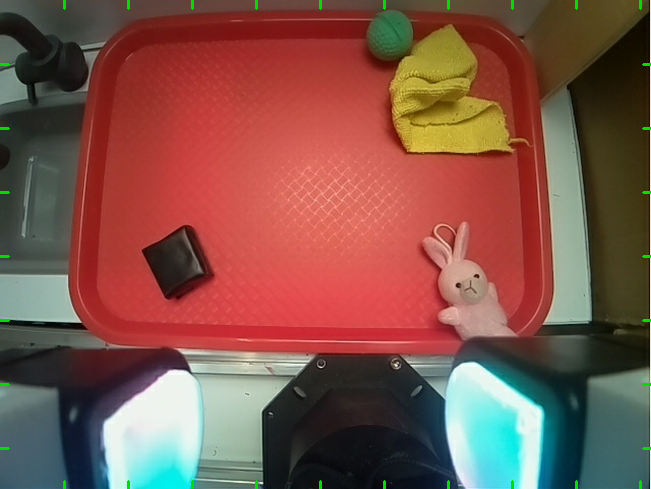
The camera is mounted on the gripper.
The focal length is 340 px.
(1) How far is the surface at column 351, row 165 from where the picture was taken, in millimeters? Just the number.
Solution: 301
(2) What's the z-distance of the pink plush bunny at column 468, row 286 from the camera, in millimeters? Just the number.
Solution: 267
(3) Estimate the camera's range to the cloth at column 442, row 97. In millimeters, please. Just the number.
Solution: 278
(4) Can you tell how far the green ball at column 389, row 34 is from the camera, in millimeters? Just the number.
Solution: 274
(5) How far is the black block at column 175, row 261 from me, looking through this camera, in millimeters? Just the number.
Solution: 280
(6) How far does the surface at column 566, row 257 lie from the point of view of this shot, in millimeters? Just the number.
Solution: 293
